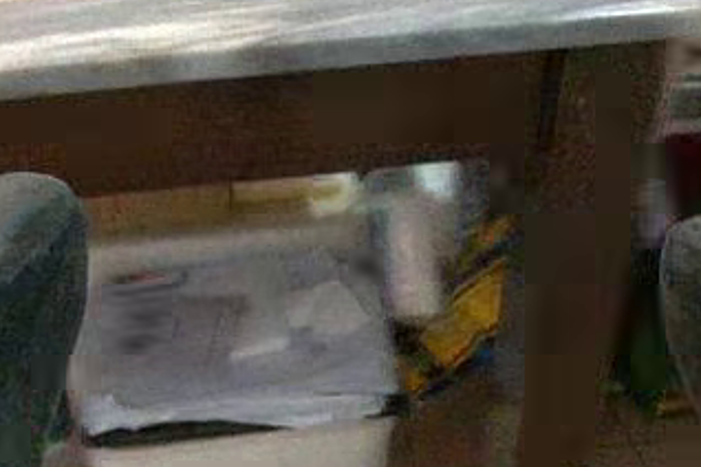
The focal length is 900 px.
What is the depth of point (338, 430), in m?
0.869
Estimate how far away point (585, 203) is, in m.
0.522
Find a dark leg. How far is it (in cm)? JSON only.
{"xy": [580, 177], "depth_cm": 51.1}
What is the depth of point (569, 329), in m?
0.578
